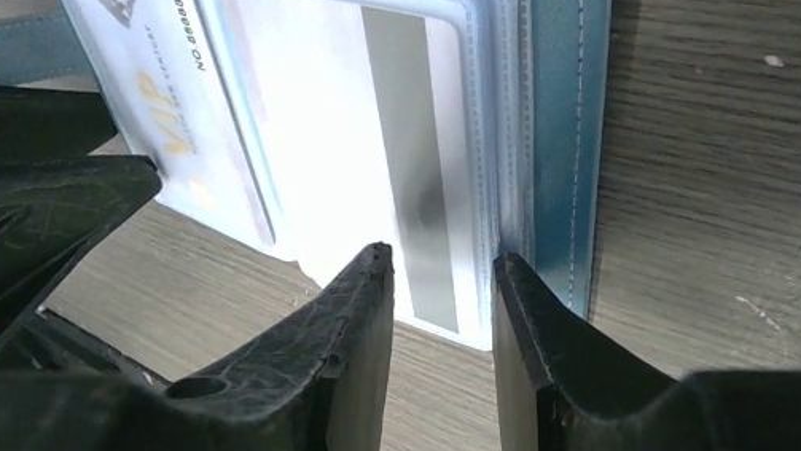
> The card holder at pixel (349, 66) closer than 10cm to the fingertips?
Yes
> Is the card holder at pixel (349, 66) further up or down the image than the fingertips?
Up
